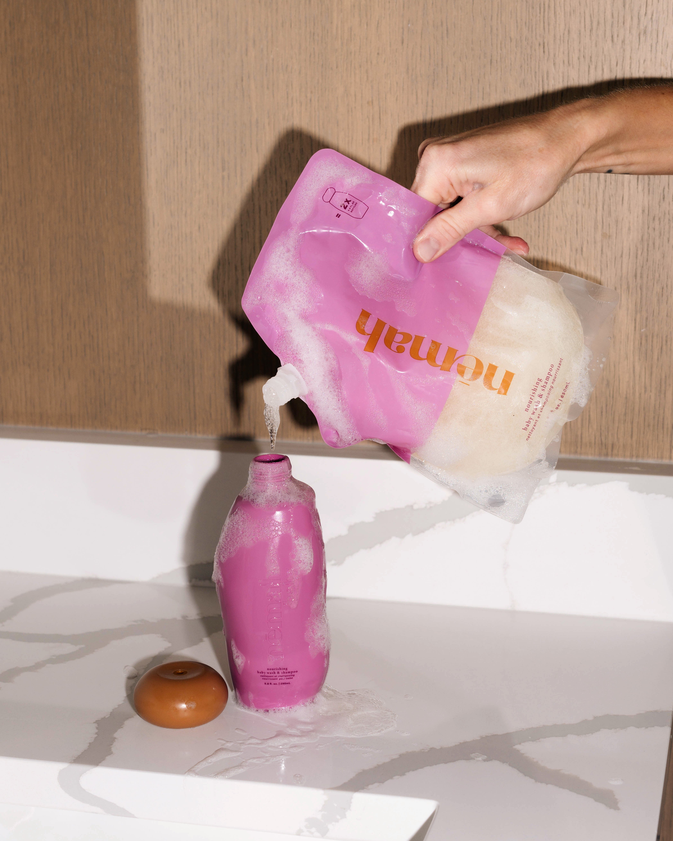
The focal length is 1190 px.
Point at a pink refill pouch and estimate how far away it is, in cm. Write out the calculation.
Position in the image: (424, 336)
Endpoints: (273, 228), (560, 430)
Apparent span = √((560 - 273)² + (430 - 228)²) = 351 px
True span ≈ 23.5 cm
Depth = focal length · true span / apparent span = 1190 · 23.5 / 351 = 79.7 cm
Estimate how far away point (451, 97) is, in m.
0.97
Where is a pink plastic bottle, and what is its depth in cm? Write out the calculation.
Position in the image: (273, 588)
Endpoints: (268, 457), (278, 706)
Apparent span = √((278 - 268)² + (706 - 457)²) = 249 px
True span ≈ 17.0 cm
Depth = focal length · true span / apparent span = 1190 · 17.0 / 249 = 81.2 cm
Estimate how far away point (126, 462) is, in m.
1.04
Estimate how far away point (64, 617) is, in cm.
97.9
